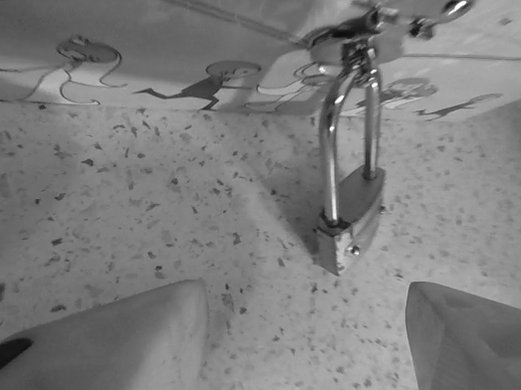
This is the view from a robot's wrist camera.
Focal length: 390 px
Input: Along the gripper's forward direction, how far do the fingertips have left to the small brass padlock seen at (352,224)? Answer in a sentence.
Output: Along the gripper's pointing direction, the small brass padlock seen at (352,224) lies ahead of the fingertips by 2.5 centimetres.
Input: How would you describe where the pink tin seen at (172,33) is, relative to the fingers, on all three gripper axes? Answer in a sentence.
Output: Getting the fingertips onto the pink tin seen at (172,33) requires moving 2.5 centimetres to the left, 6.1 centimetres up and 0.8 centimetres forward.
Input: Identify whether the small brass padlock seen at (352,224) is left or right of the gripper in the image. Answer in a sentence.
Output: To bring the tool in line with the small brass padlock seen at (352,224), nudge it right.
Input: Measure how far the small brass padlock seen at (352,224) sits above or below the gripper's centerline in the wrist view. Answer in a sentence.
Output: In the wrist view, the vertical jog that puts the tool tip in line with the small brass padlock seen at (352,224) is 0.5 centimetres up.
